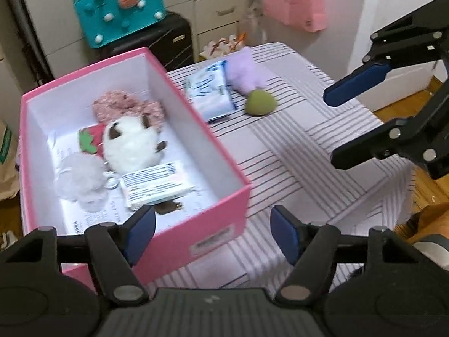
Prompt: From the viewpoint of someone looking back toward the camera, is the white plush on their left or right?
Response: right

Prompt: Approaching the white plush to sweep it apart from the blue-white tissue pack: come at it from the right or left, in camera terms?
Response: right

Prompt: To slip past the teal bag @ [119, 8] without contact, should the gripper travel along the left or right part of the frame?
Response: right

